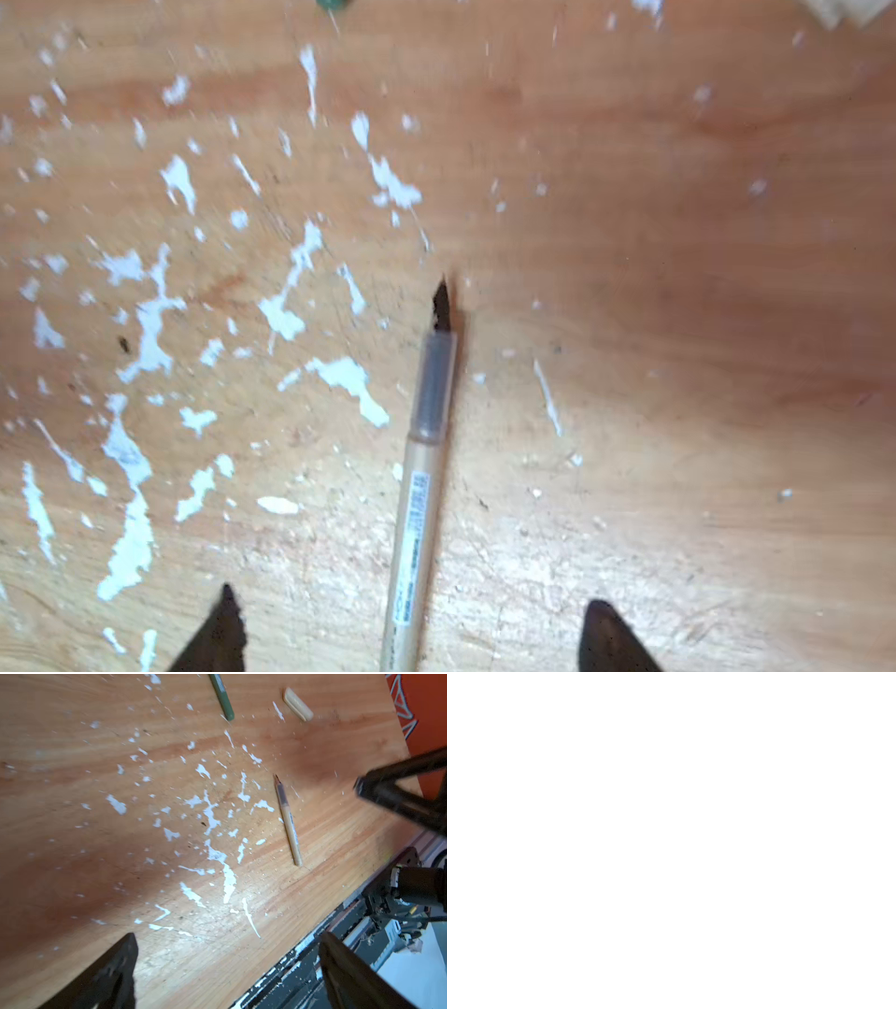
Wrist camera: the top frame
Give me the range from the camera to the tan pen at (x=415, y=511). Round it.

8in

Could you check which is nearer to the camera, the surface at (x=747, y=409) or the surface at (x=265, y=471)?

the surface at (x=747, y=409)

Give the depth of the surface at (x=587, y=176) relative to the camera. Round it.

7in

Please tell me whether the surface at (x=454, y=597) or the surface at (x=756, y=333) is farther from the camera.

the surface at (x=454, y=597)

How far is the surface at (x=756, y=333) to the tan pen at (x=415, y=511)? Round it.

4in

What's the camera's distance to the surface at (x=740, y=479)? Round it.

7in

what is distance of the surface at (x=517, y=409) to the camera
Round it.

7in

